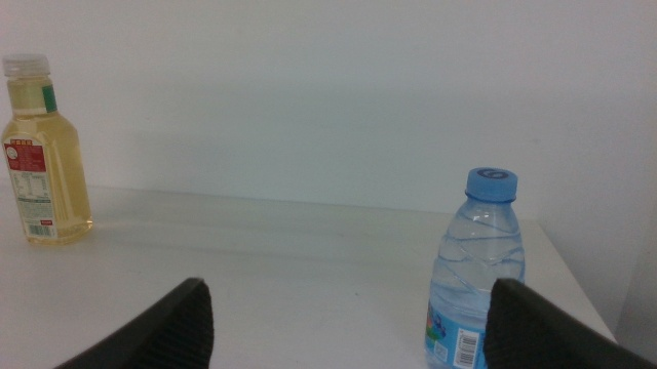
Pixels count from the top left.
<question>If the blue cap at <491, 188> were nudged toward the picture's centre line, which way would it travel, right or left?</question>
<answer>Left</answer>
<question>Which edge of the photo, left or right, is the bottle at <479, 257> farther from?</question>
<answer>Left</answer>
